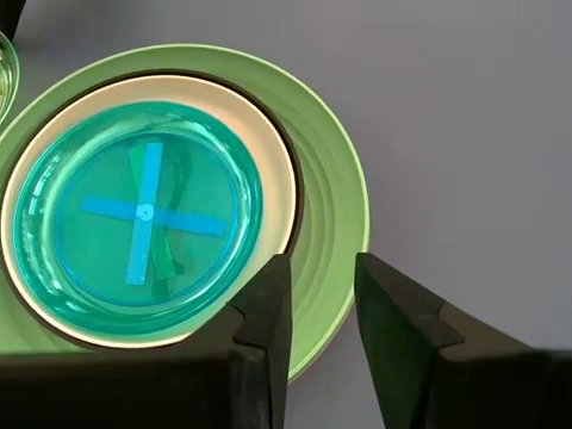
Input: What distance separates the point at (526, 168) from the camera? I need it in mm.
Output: 312 millimetres
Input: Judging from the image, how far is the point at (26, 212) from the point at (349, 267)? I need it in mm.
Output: 218 millimetres
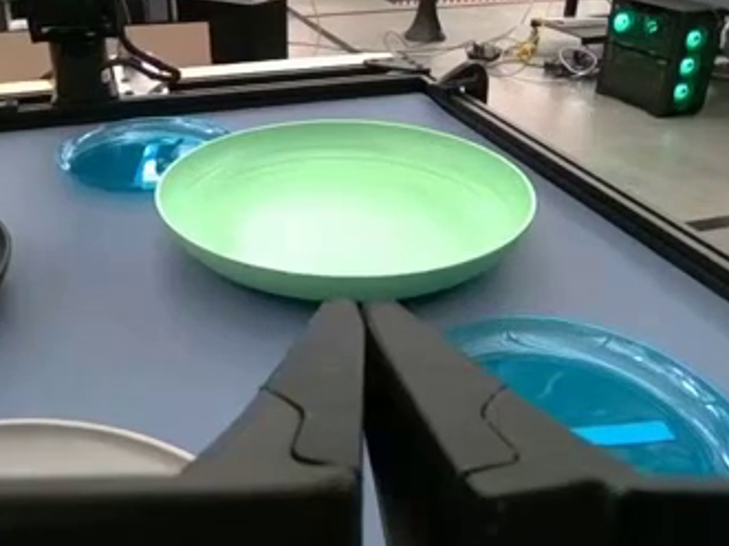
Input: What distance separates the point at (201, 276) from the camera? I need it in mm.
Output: 465 millimetres
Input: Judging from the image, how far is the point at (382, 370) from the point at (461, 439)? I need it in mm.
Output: 20 millimetres
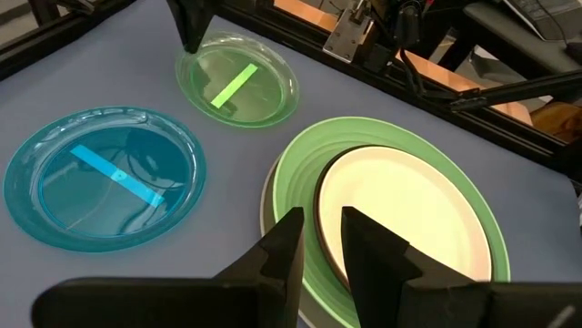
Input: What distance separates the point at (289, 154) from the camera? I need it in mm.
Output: 299 millimetres
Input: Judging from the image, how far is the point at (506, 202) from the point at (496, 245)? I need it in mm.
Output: 135 millimetres
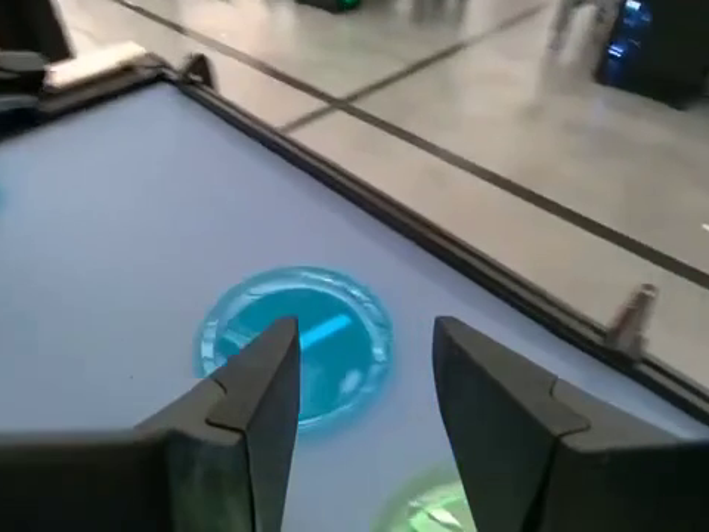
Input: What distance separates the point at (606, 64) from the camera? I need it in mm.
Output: 2912 millimetres
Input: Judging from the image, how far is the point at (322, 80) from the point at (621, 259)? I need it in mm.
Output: 1975 millimetres
